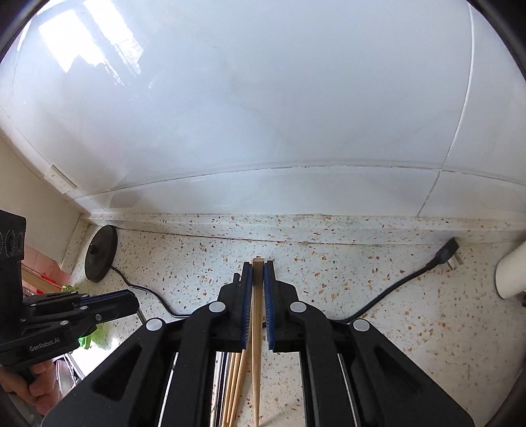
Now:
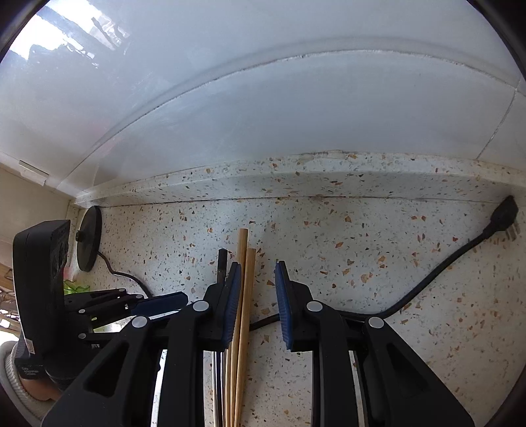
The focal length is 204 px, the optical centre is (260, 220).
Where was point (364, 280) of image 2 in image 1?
[333, 298]
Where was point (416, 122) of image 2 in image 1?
[367, 198]
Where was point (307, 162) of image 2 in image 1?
[300, 220]
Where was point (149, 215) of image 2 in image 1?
[171, 243]
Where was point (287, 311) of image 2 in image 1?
on the gripper
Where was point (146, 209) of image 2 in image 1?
[168, 238]
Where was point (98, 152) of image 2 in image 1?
[146, 187]
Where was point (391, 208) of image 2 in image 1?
[354, 251]
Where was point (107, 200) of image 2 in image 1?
[128, 224]
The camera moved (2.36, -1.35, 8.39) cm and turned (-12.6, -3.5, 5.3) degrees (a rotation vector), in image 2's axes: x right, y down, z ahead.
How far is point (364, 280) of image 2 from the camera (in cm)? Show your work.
In image 1: (333, 298)
Lens distortion: too large to triangulate
Estimated depth ≈ 14.0 cm
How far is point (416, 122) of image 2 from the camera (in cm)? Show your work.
In image 1: (367, 198)
Lens distortion: too large to triangulate
Estimated depth ≈ 8.0 cm
